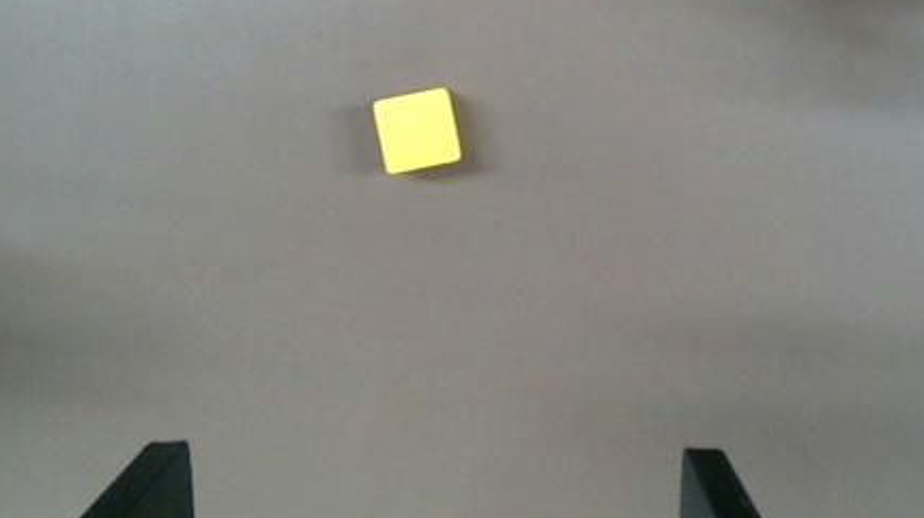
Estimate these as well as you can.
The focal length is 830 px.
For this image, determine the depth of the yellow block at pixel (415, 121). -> 554 millimetres.
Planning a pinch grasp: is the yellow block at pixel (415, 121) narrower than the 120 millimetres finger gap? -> Yes.
